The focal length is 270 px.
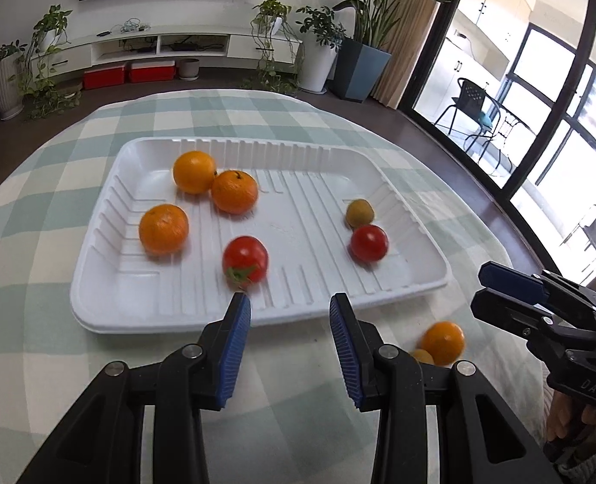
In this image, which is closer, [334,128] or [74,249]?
[74,249]

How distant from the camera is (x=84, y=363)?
0.118 m

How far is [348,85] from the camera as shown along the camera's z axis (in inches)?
78.87

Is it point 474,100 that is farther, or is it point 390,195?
point 474,100

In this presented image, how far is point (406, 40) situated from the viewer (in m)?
1.819

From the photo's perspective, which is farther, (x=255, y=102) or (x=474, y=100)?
(x=474, y=100)

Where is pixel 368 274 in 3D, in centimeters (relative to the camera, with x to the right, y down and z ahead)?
(6.2, 2.9, 22.7)

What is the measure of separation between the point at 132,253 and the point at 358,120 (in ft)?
6.644

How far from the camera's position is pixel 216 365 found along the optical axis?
0.075 meters

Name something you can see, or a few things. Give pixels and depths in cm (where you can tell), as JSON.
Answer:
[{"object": "small brown fruit", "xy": [422, 356]}, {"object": "brownish-green fruit", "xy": [359, 213], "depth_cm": 25.2}, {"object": "green-and-white check cloth", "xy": [17, 259]}, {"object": "white ribbed tray", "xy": [95, 259], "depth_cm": 14.1}]

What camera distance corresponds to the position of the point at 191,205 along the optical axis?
230 millimetres

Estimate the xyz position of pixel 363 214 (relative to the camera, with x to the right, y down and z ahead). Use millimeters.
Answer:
(63, -26, 251)

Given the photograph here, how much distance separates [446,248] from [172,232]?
0.294 m

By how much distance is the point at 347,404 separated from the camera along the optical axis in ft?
0.502

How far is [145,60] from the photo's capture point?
1402mm

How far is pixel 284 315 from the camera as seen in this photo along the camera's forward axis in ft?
0.479

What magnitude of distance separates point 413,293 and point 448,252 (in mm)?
139

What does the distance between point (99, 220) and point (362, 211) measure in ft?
0.754
